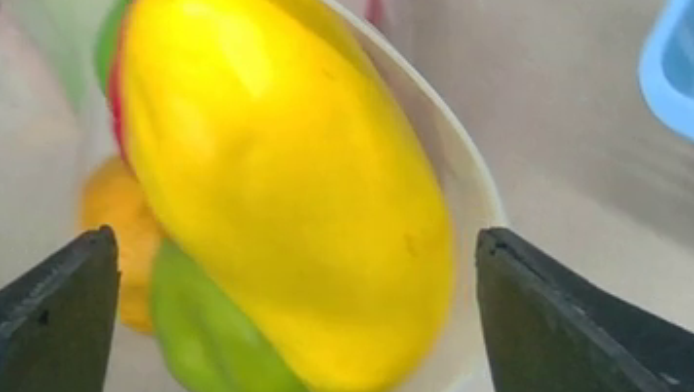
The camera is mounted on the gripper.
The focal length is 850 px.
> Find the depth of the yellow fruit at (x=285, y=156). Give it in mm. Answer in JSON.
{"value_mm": 180}
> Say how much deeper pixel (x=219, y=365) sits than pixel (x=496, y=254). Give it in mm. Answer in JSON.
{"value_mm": 104}
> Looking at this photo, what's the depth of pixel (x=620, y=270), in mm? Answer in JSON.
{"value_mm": 335}
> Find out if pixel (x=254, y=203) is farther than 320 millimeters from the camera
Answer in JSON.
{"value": false}
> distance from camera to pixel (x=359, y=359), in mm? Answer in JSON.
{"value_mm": 202}
